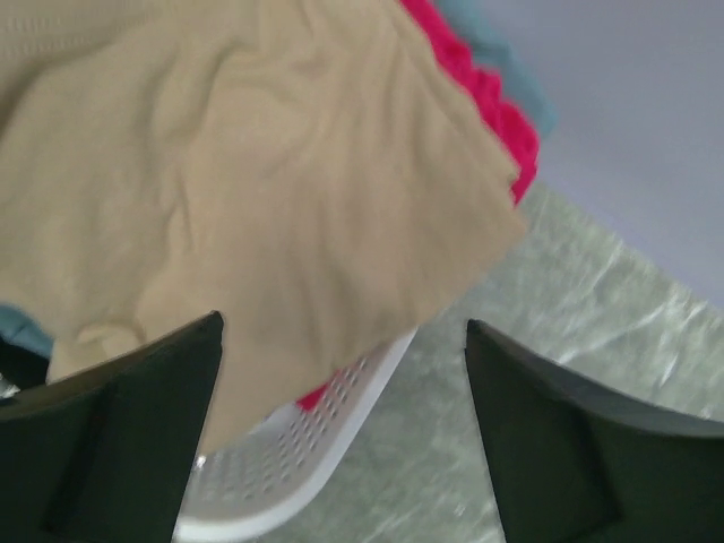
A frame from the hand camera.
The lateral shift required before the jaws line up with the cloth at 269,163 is 4.2 cm to the left.
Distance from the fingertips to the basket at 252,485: 17.1 cm.
